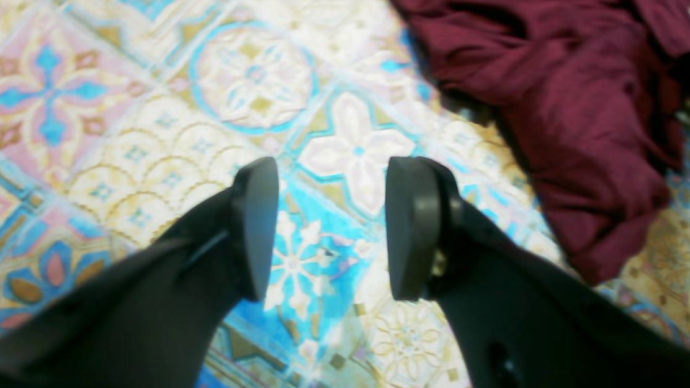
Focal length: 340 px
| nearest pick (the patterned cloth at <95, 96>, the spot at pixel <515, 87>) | patterned cloth at <95, 96> |
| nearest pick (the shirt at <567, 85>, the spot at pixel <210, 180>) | spot at pixel <210, 180> |
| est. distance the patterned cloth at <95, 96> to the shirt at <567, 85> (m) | 0.32 |
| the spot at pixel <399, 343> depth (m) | 0.21 |
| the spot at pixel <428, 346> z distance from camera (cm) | 22 |
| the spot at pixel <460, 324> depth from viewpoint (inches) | 3 |
